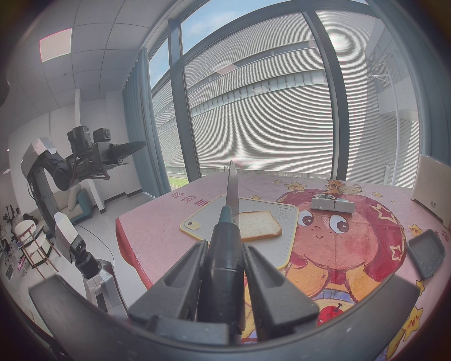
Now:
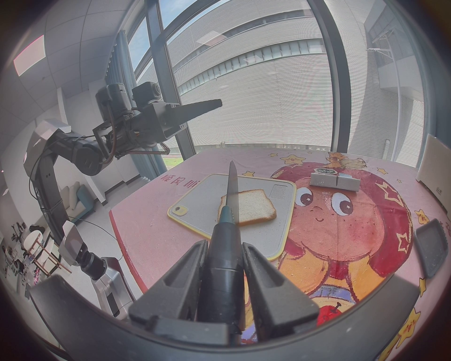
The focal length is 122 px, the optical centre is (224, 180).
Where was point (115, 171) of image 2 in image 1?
[117, 181]
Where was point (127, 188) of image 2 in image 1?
[128, 200]
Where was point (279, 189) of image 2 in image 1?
[283, 211]
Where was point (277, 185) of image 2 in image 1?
[282, 208]
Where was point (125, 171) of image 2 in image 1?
[127, 183]
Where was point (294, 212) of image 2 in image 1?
[297, 230]
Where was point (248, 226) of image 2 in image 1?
[258, 241]
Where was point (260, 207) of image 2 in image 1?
[268, 225]
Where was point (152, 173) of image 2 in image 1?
[155, 189]
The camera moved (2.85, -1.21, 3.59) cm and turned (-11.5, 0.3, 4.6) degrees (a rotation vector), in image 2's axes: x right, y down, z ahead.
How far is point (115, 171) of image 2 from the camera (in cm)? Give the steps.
Same point in image 1: (117, 181)
Lens distortion: too large to triangulate
Depth ≈ 240.1 cm
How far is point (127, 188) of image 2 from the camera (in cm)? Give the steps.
Same point in image 1: (128, 200)
Lens distortion: too large to triangulate
Depth ≈ 244.0 cm
